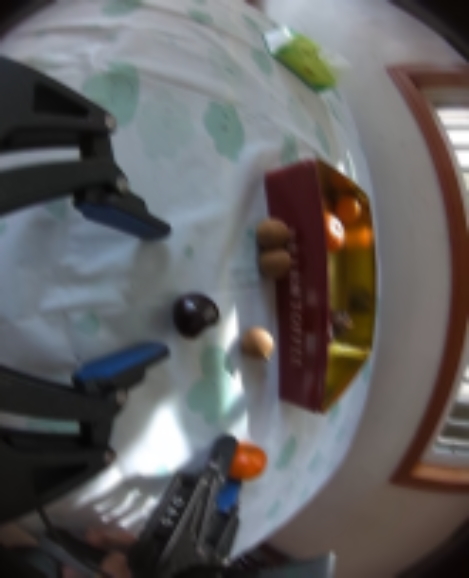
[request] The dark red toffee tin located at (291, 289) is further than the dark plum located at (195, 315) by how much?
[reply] My estimate is 0.059 m.
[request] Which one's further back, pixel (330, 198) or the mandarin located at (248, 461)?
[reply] Pixel (330, 198).
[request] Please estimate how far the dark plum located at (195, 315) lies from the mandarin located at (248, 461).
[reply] About 0.131 m.
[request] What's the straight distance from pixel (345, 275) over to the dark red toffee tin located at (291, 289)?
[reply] About 0.170 m, straight-line.
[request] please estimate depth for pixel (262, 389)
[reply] Around 0.190 m.
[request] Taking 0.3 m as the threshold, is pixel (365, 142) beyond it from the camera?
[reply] yes
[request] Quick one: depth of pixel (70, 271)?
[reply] Roughly 0.094 m from the viewpoint.
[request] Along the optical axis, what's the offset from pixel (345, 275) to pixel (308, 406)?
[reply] Close to -0.113 m.
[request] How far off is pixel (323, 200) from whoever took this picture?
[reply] Somewhere near 0.248 m.
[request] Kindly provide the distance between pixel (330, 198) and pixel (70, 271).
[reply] Best guess: 0.303 m.
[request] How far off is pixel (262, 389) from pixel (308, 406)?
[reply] Somewhere around 0.050 m.
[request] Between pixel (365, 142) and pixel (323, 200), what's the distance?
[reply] Straight line: 0.550 m.
